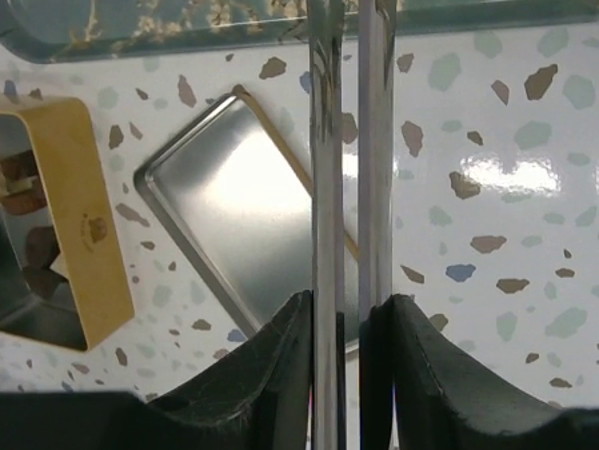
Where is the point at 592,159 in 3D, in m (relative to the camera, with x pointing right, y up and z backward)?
(0.154, 0.035, -0.261)

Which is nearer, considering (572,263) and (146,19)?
(572,263)

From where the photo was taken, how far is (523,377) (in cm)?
32.6

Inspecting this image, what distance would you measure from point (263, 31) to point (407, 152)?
0.11 m

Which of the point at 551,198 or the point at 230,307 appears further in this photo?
the point at 230,307

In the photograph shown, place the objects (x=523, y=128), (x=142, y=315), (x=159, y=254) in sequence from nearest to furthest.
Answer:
1. (x=523, y=128)
2. (x=159, y=254)
3. (x=142, y=315)

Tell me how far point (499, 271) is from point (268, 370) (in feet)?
0.82

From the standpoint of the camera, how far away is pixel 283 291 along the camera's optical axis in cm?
38.2

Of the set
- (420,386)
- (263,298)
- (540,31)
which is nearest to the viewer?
(420,386)

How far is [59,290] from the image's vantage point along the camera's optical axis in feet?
1.58

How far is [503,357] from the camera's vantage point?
0.33 meters

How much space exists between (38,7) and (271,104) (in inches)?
6.92

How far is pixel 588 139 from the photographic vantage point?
0.848 feet

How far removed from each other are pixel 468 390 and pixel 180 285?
1.204ft

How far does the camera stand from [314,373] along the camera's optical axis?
0.12 metres

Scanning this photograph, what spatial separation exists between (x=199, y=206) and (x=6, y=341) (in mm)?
314

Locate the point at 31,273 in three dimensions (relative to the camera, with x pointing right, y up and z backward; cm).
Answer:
(-22.1, -4.0, -45.8)

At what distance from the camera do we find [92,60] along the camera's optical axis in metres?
0.37

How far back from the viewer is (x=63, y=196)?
38.1cm

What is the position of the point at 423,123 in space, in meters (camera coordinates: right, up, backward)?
(0.070, 0.057, -0.293)

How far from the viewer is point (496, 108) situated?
0.27 metres

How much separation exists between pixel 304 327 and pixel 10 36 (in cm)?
35.8

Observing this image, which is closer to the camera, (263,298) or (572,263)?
(572,263)
